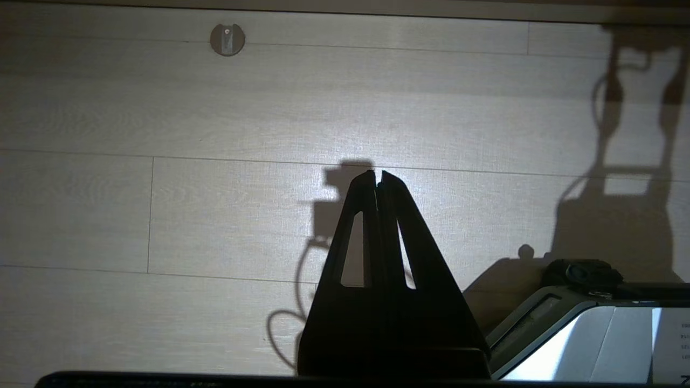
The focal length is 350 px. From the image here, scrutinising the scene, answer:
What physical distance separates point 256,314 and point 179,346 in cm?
14.3

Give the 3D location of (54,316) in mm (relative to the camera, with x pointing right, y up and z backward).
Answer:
(-501, -203, -603)

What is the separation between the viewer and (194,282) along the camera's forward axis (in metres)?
0.59

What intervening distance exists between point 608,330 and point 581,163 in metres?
0.33

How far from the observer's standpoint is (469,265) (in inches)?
22.71

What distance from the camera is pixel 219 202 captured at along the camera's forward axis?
58.8 centimetres

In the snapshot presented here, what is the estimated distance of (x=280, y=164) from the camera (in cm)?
58.5

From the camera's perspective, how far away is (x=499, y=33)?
0.58 m

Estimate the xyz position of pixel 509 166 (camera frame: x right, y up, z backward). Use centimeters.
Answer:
(27.0, 5.3, -57.6)

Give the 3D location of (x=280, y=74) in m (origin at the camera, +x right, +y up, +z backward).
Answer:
(-0.107, 0.208, -0.586)

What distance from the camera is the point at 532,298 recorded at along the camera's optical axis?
0.41 metres

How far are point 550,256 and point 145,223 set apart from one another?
67.6 centimetres

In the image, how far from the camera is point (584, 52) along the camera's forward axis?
572 mm

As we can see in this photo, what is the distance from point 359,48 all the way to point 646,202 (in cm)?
53.5

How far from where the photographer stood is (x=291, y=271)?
584 millimetres

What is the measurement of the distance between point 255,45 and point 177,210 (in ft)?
1.00

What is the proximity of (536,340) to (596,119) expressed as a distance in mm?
420

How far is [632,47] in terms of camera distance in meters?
0.57
